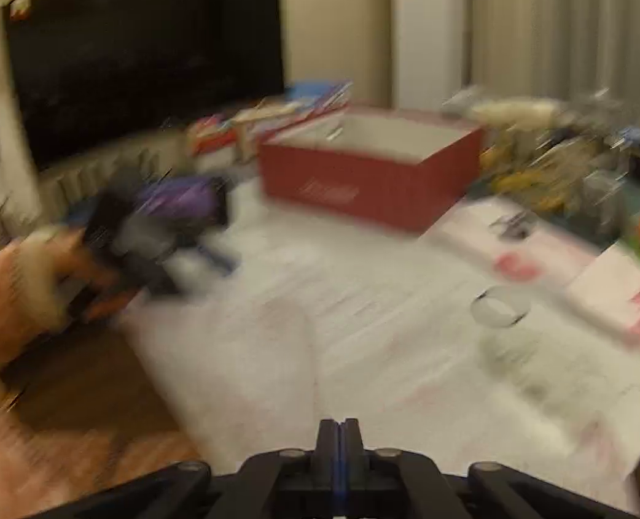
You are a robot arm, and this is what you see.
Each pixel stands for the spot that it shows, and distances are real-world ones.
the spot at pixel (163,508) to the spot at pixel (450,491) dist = 5.2 cm
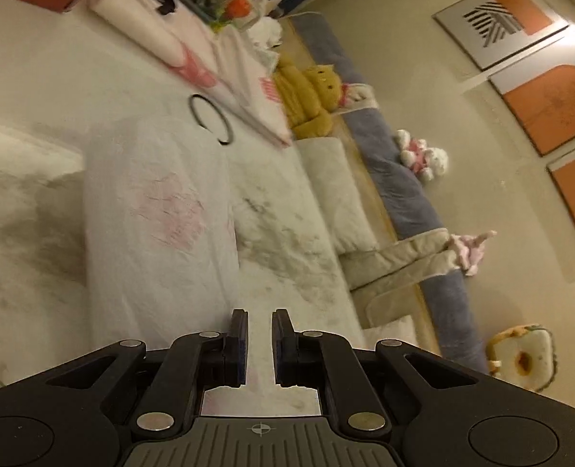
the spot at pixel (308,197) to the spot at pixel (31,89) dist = 32.9 cm
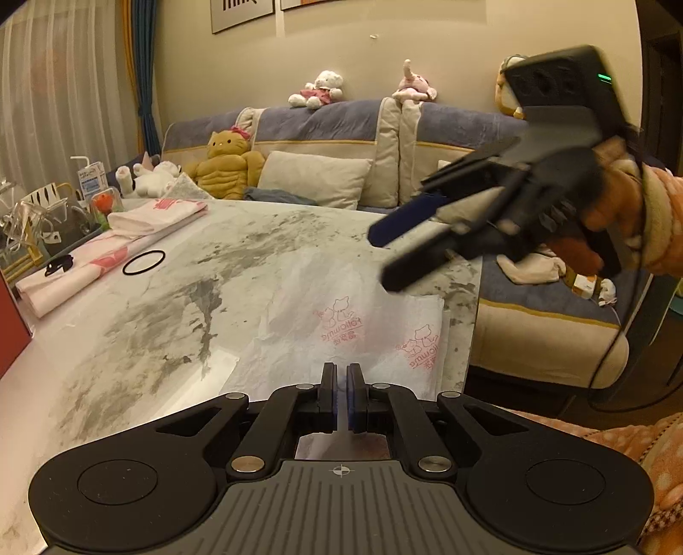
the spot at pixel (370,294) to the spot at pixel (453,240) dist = 6.9 cm
